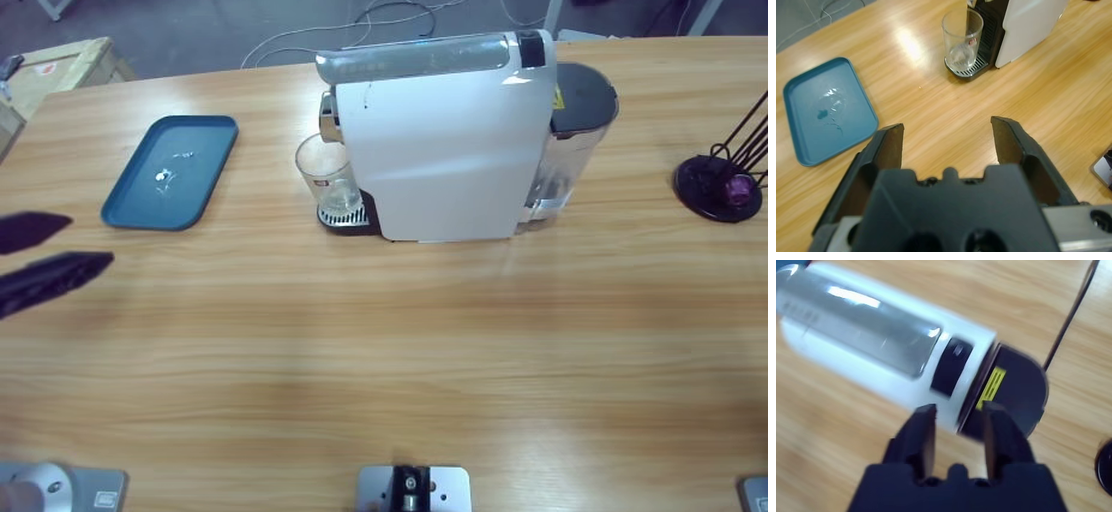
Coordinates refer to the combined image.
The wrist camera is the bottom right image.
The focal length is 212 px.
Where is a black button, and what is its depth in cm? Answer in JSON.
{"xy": [953, 366], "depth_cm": 17.0}
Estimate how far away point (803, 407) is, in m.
0.419
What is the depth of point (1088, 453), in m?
0.366
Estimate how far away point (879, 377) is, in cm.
18.9
